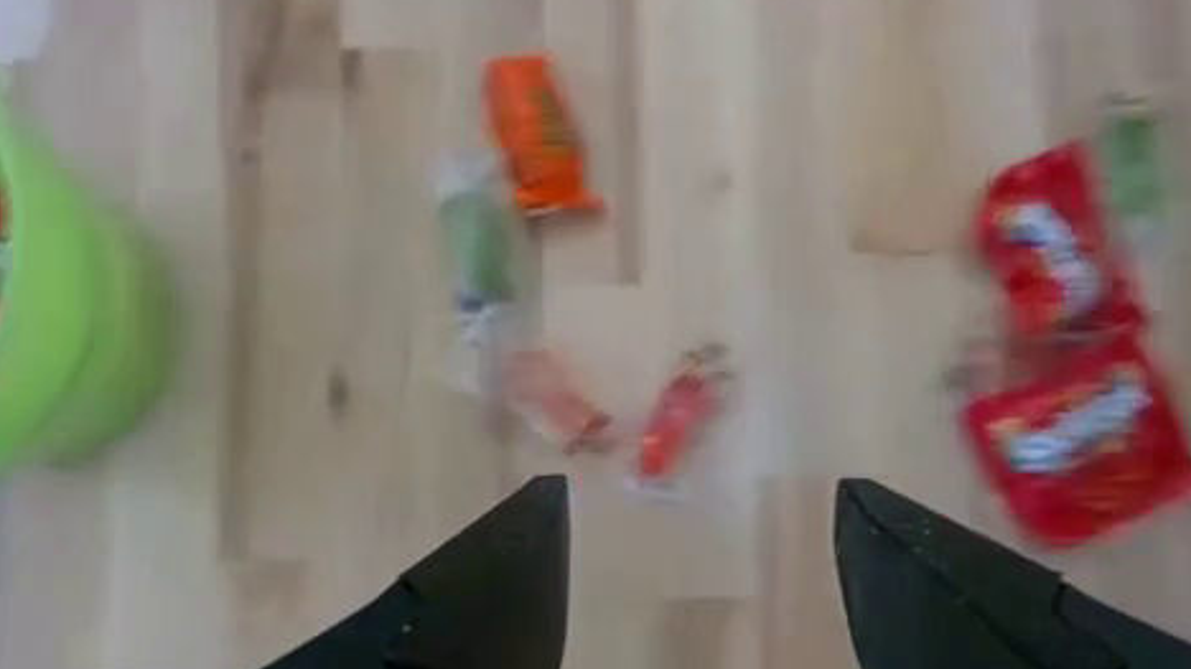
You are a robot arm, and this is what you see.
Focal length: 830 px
**Question:** A box must be placed so both the red packet at (1077, 438) and the green cup are to its right in the image. Which one should it sit just beside, the green cup or the red packet at (1077, 438)?
1. the green cup
2. the red packet
**Answer:** 1. the green cup

**Question:** If the photo is cropped starting at the upper edge, would the orange packet at (530, 118) be removed before the green cup?
1. no
2. yes
**Answer:** 2. yes

**Question:** Which side of the image has the green cup in it, right or left?
1. left
2. right
**Answer:** 1. left

**Question:** If I stand where the camera is, which way do I move my hand to go from the red packet at (1077, 438) to the orange packet at (530, 118), right or left?
1. right
2. left
**Answer:** 2. left

